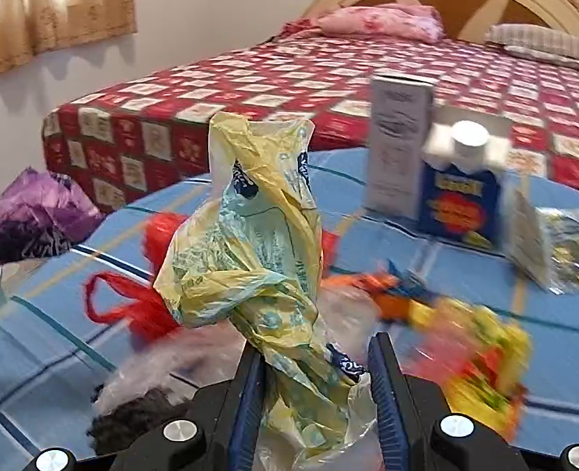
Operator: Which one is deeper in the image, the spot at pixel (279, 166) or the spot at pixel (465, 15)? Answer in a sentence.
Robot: When the spot at pixel (465, 15) and the spot at pixel (279, 166) are compared by camera distance, the farther is the spot at pixel (465, 15).
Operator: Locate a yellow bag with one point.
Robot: (262, 273)
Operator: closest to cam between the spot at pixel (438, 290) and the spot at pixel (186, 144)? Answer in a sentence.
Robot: Between the spot at pixel (438, 290) and the spot at pixel (186, 144), the one that comes first in depth is the spot at pixel (438, 290).
